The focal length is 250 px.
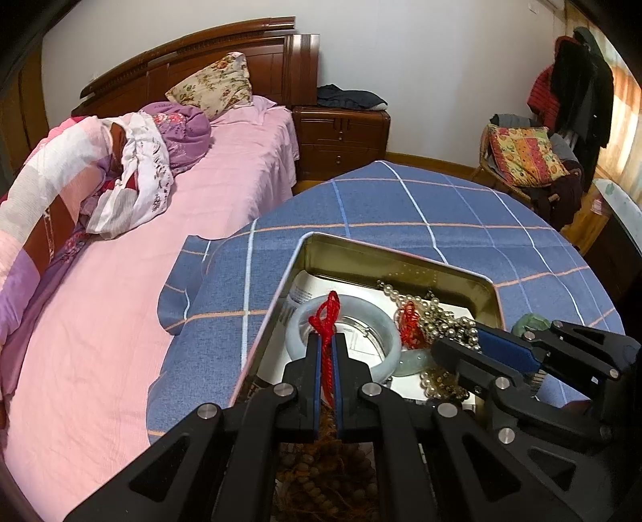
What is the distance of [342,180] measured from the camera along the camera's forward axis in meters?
0.29

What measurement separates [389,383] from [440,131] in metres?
1.96

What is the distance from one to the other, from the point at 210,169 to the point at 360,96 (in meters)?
1.08

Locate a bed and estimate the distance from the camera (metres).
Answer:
(140,280), 0.368 metres

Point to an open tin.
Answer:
(402,257)

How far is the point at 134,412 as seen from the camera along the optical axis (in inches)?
8.75

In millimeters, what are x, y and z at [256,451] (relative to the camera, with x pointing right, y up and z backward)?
(-17, -45, -51)

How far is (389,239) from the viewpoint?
23.3cm

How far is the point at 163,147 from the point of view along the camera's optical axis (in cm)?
54.2

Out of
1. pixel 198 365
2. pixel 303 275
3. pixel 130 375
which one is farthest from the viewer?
pixel 130 375

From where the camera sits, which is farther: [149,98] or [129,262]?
[149,98]

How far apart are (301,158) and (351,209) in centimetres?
121.0

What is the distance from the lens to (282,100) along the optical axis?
1.12 m

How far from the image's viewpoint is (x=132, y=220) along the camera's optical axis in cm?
44.8

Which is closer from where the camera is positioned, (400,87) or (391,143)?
(400,87)

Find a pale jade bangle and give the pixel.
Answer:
(395, 333)

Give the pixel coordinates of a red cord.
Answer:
(327, 317)

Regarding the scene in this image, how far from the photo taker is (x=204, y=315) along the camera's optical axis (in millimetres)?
168

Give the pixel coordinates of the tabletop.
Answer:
[441,204]

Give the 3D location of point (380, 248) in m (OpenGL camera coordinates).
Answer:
(0.039, 0.020, -0.166)

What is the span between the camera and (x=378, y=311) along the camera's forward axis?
0.536 ft

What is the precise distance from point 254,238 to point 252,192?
43.0 cm
